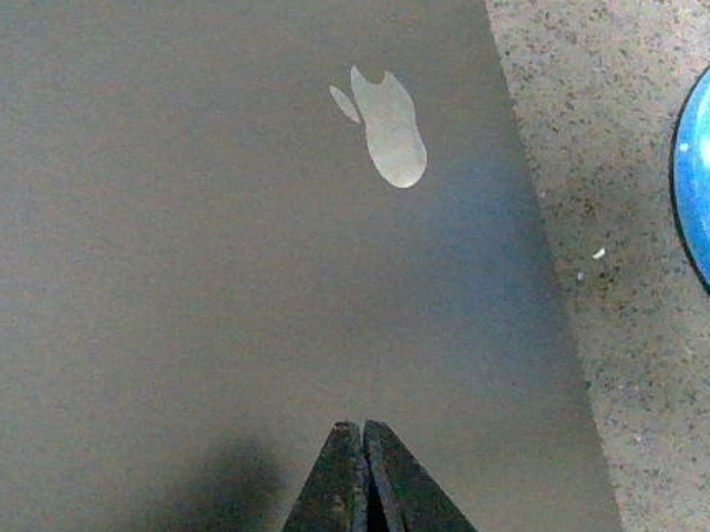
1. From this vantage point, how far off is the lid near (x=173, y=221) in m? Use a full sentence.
In this image, the depth of the lid near (x=173, y=221) is roughly 0.100 meters.
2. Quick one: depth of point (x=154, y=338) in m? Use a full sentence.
Looking through the camera, point (x=154, y=338) is about 0.093 meters away.
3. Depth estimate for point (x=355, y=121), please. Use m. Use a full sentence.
Point (x=355, y=121) appears at a camera distance of 0.145 meters.
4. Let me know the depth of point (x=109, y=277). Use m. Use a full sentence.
Relative to the camera, point (x=109, y=277) sits at a depth of 0.090 meters.
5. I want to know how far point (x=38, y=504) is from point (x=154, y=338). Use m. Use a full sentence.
The 3D distance between point (x=38, y=504) and point (x=154, y=338) comes to 0.027 meters.
